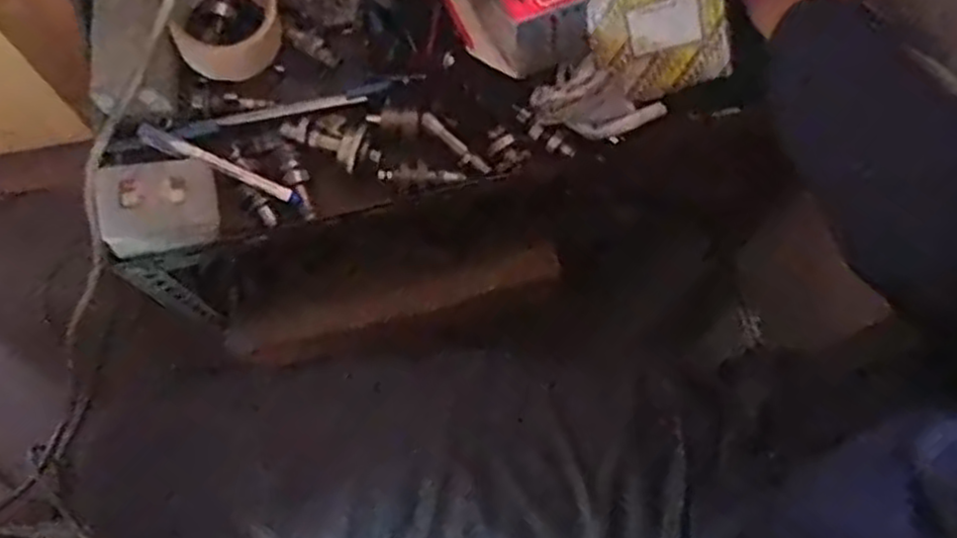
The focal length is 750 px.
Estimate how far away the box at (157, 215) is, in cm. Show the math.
Opposite edges: (97, 210), (219, 210)
Physical size ~ 9.7 cm
Apparent size = 219 - 97 = 122 px
Distance from the camera = focal length * physical size / apparent size = 750 * 9.7 / 122 = 59.6 cm
